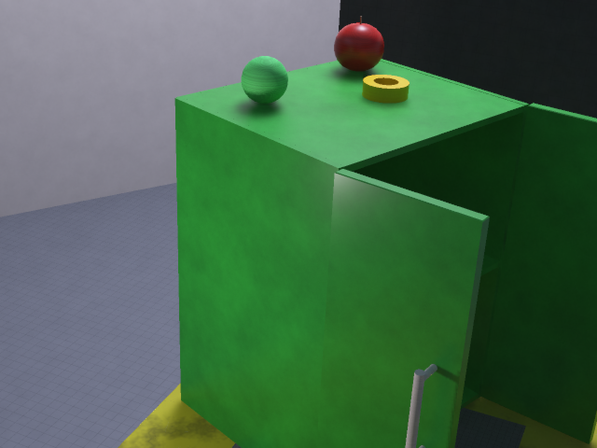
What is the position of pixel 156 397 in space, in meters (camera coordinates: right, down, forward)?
(-0.415, 0.505, 2.595)

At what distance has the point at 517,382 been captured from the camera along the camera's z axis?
4.174ft

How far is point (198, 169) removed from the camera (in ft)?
3.58

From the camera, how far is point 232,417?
119.5cm

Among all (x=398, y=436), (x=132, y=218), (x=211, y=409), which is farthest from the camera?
(x=132, y=218)

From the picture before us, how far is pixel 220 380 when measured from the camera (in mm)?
1191

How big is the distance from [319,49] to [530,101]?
265.8 cm

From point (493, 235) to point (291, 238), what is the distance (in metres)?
0.35

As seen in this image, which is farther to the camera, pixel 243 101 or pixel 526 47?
pixel 526 47

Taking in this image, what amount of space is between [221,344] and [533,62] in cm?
74.7

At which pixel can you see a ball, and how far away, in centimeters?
(264,79), 104.7 centimeters

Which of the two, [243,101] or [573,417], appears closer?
[243,101]

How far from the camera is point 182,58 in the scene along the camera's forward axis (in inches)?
147.91

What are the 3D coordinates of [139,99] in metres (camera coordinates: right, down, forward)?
(-0.666, -0.522, 3.726)

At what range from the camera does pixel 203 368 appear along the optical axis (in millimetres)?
1215

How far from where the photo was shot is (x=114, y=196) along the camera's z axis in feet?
12.56

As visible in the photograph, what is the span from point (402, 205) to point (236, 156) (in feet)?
0.81

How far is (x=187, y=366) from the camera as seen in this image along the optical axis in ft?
4.08
